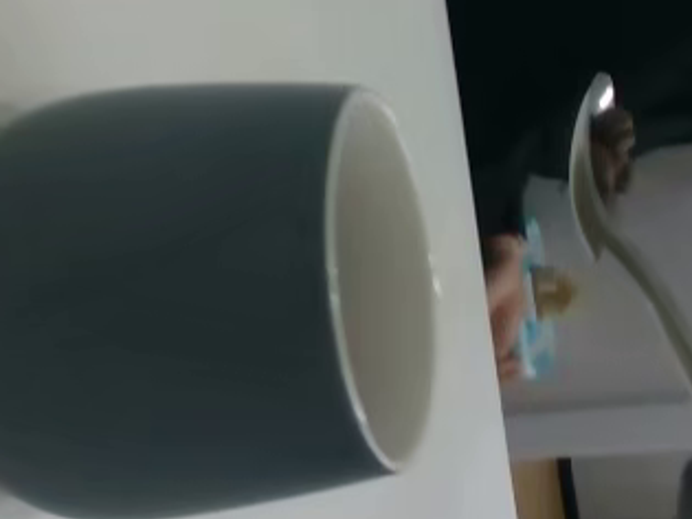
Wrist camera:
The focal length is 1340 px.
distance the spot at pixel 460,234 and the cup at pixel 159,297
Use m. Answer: 0.537 metres
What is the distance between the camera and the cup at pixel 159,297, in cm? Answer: 24.0 centimetres
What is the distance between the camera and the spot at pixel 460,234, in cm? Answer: 76.8 centimetres
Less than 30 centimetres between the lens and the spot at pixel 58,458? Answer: yes
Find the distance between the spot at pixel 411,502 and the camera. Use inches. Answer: 24.3 inches
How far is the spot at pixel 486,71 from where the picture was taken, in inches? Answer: 44.4 inches
